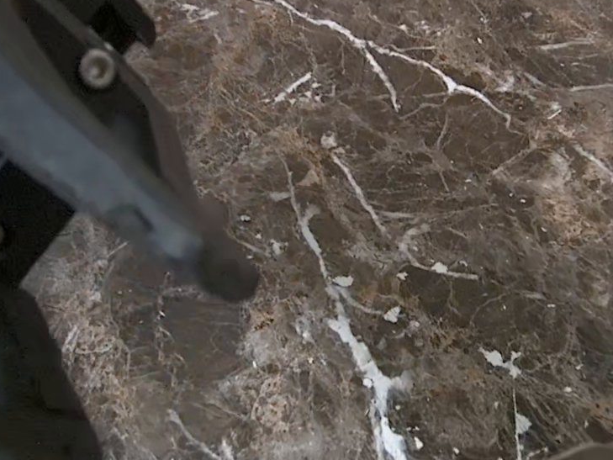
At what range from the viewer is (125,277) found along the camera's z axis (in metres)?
0.397

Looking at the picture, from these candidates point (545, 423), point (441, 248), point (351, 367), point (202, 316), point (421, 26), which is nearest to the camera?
point (545, 423)

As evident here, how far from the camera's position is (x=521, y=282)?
306 millimetres

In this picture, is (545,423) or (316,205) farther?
(316,205)

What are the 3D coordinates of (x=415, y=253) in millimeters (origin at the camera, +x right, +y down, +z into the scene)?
(69, 14, 340)

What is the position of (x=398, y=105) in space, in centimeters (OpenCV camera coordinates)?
(7.3, -8.8, 42.5)

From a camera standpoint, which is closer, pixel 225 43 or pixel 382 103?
pixel 382 103

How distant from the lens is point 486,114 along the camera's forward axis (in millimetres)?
393

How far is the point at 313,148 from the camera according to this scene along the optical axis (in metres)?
0.421

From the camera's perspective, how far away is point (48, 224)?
14.0cm

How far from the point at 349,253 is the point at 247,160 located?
0.119 meters

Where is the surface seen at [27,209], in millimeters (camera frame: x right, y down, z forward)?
(-56, -4, 137)

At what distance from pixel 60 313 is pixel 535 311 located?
29.0 centimetres

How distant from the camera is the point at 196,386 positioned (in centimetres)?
33.2

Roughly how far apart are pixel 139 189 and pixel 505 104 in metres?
0.370

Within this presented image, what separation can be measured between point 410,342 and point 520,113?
0.184 meters

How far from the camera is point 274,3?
21.76 inches

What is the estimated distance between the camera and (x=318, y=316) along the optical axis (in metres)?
0.335

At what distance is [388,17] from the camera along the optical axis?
1.630 feet

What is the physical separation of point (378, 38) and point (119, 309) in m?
0.282

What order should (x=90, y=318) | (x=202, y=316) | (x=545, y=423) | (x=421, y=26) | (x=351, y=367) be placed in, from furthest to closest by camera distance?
(x=421, y=26), (x=90, y=318), (x=202, y=316), (x=351, y=367), (x=545, y=423)

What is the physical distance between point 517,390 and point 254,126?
10.90 inches

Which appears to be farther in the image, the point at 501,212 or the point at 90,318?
the point at 90,318
